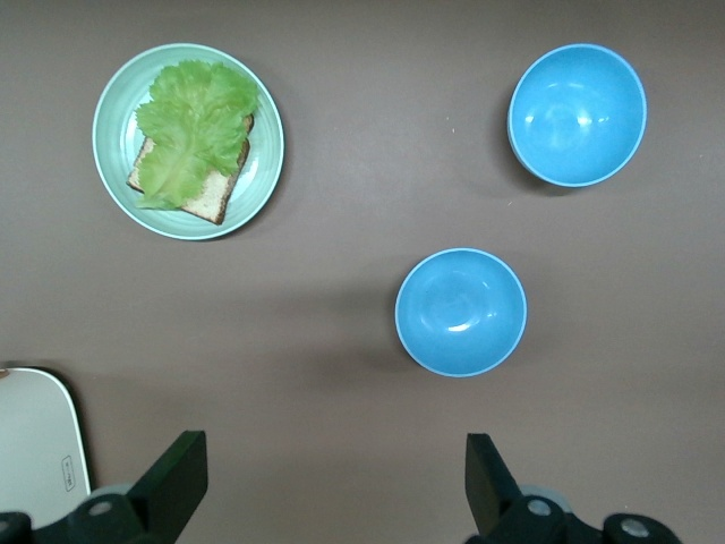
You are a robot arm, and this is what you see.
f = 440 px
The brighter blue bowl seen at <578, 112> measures 12.7 centimetres across.
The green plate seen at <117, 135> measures 20.1 centimetres across.
